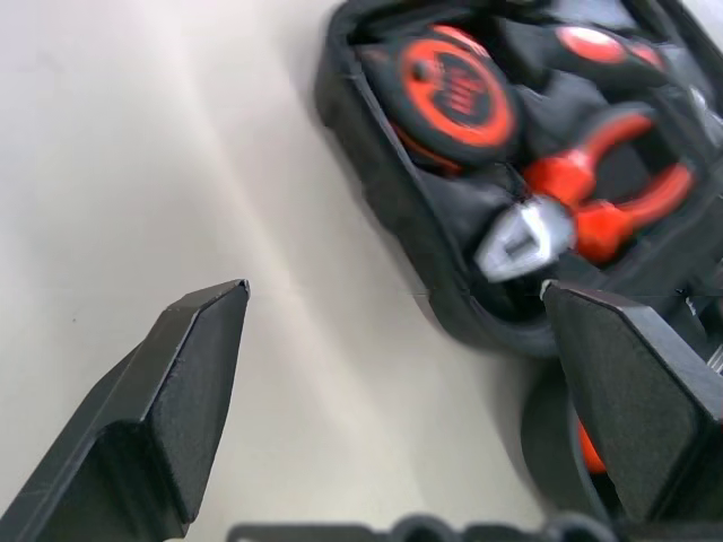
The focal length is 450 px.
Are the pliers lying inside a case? Yes, they are.
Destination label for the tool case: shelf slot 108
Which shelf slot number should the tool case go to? The tool case should go to shelf slot 108.
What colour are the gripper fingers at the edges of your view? They are black.
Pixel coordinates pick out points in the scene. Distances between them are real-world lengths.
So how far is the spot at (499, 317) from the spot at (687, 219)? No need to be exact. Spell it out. eleven centimetres
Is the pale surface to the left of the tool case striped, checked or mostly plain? Mostly plain
